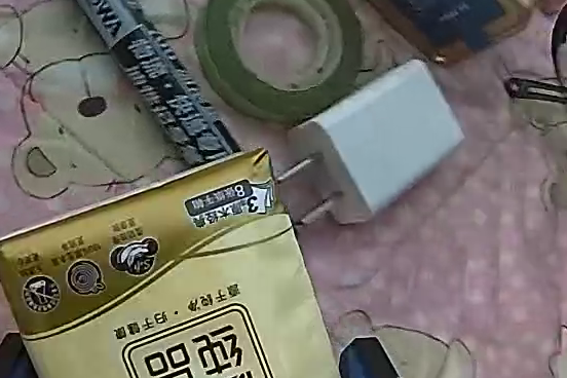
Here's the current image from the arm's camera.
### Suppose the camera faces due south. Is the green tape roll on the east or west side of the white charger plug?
east

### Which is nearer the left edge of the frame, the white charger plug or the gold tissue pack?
the gold tissue pack

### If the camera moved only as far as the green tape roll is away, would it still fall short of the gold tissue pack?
no

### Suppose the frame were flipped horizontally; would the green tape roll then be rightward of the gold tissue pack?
no

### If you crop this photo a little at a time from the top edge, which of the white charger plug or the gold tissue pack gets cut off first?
the white charger plug

